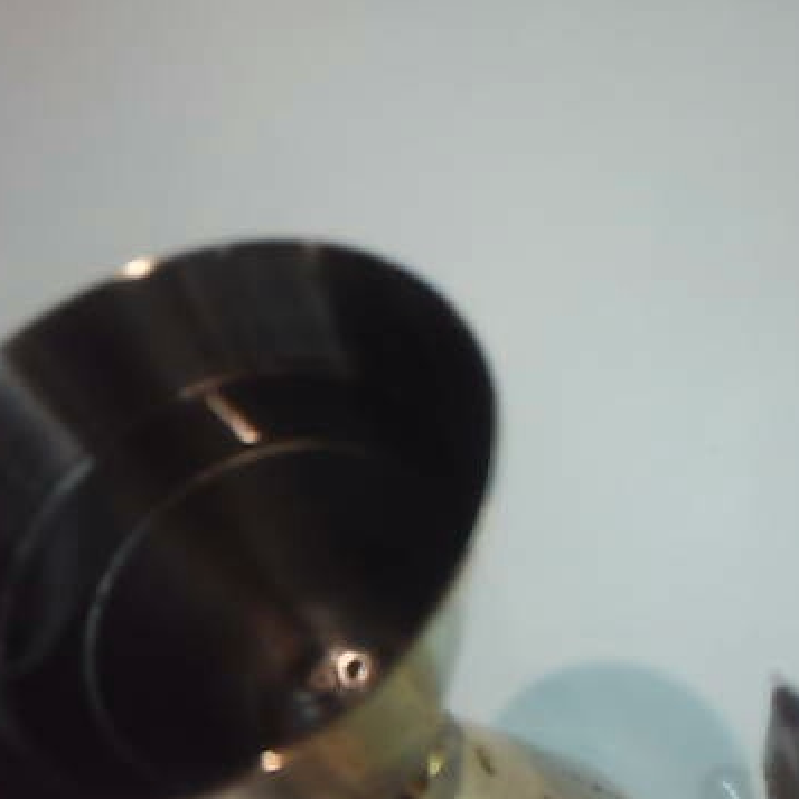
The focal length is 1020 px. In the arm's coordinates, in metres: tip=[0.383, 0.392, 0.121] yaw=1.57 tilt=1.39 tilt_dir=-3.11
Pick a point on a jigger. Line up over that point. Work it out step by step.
Jigger: at (162, 560)
Going straight down, the gripper lands at: (390, 708)
Error right in the image ≈ -0.014 m
Error up in the image ≈ 0.003 m
Image right, in the arm's axes = (cos(yaw), sin(yaw)) = (cos(1.57), sin(1.57)) = (0.001, 1.000)
Image up, in the arm's axes = (-sin(yaw), cos(yaw)) = (-1.000, 0.001)
Move = error right × image right + error up × image up = -0.014 × (0.001, 1.000) + 0.003 × (-1.000, 0.001) = (-0.003, -0.014) m
Goal = tip + move = (0.383, 0.392) + (-0.003, -0.014) = (0.380, 0.378) m
Length of the move = √((-0.003)² + (-0.014)²) = 0.014 m
Lined up before moving (within 0.02 m)? 0.014 < 0.02, so yes
